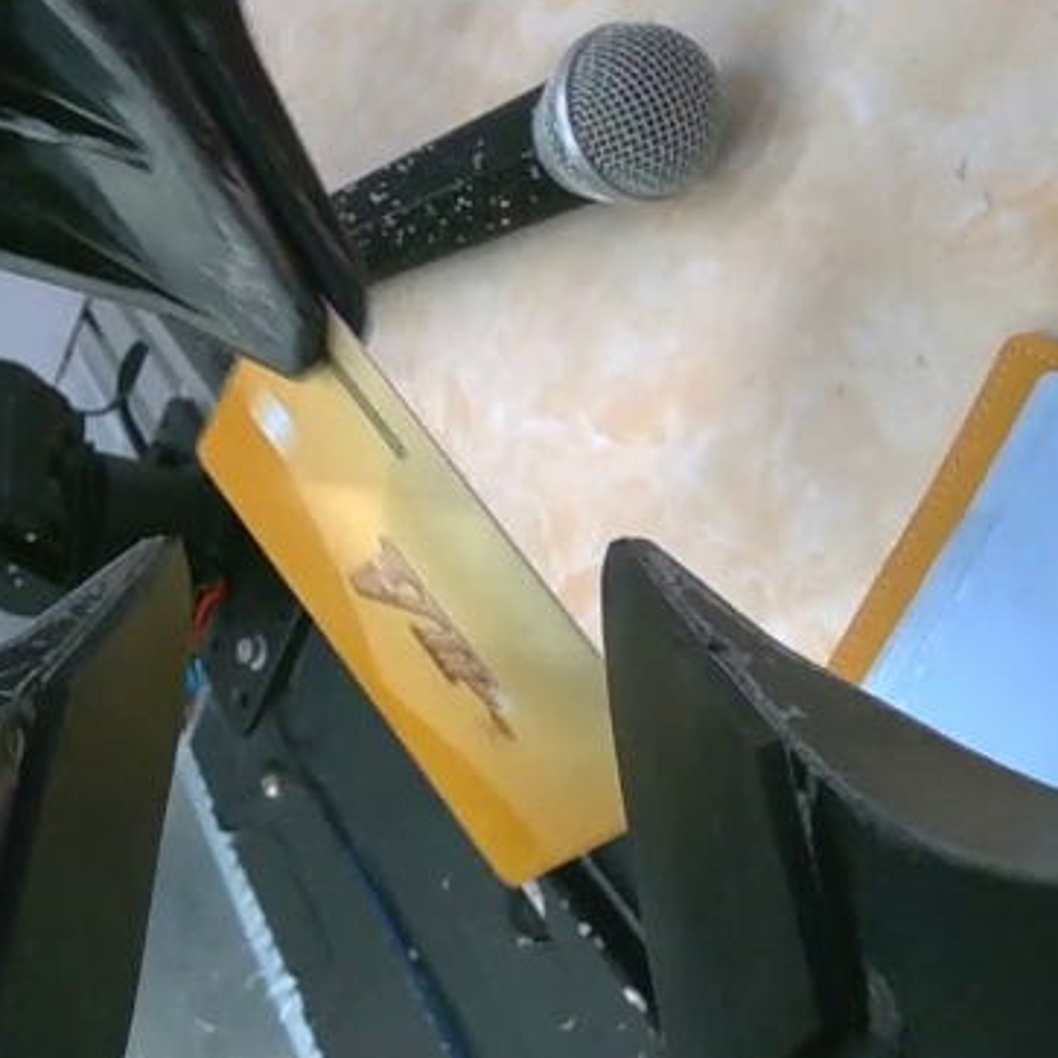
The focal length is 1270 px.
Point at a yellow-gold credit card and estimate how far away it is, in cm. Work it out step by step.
Pixel: (467, 654)
Opposite edges: (262, 369), (604, 841)
Size in the image = √((604 − 262)² + (841 − 369)²) = 583 px
True size ≈ 7.9 cm
Depth = focal length × true size ÷ size in the image = 1270 × 7.9 ÷ 583 = 17.2 cm
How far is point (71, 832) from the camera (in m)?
0.097
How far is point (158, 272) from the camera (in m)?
0.180
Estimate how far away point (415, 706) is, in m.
0.180
